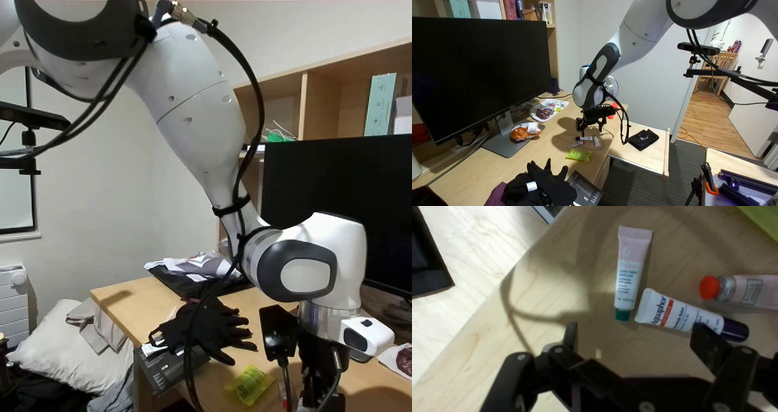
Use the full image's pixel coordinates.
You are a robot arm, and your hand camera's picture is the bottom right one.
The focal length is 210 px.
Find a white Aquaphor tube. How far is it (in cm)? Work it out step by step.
Position in the image: (680, 313)
Endpoints: (639, 304), (746, 324)
Size in the image = sqrt((746 - 639)**2 + (324 - 304)**2) = 109 px
Physical size ~ 8.5 cm
Depth = focal length * physical size / size in the image = 210 * 8.5 / 109 = 16.4 cm
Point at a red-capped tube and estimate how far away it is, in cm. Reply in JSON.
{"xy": [752, 292], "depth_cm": 15.2}
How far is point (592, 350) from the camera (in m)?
0.19
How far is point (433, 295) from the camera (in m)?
0.26
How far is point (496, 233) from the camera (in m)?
0.23
